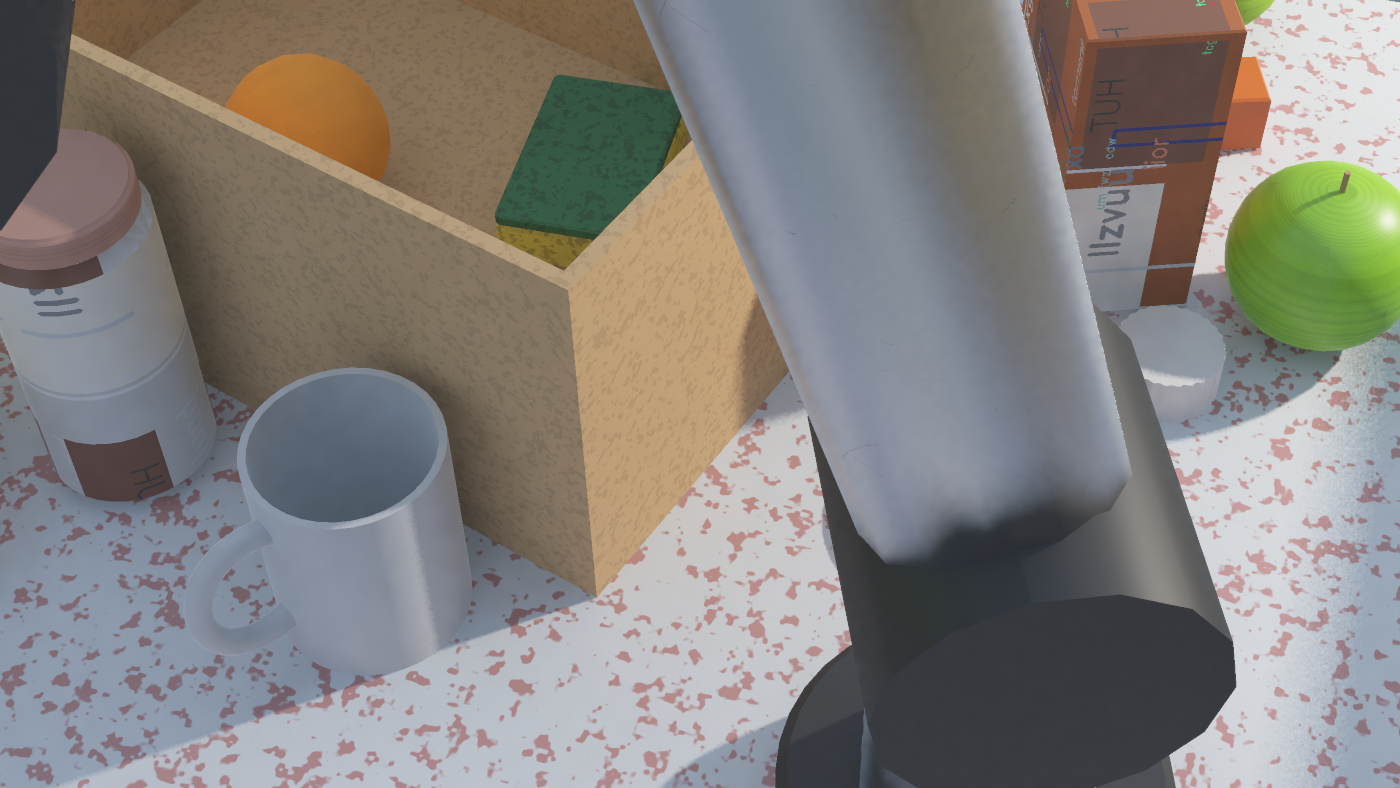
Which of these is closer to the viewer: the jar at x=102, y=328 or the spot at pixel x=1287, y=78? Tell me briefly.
the jar at x=102, y=328
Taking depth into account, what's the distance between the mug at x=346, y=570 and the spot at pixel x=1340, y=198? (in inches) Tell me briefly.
Looks like 16.4 inches.
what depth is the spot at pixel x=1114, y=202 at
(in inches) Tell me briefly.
33.7 inches.
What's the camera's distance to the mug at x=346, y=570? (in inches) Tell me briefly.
29.2 inches from the camera.
